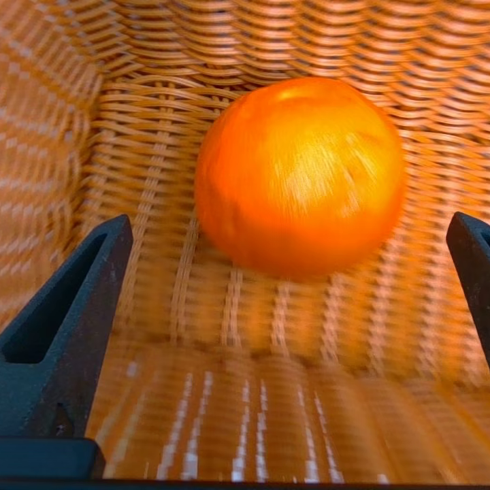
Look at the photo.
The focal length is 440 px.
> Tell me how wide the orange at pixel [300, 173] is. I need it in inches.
Approx. 3.0 inches.
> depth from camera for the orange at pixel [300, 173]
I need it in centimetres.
Approx. 14.5 centimetres.
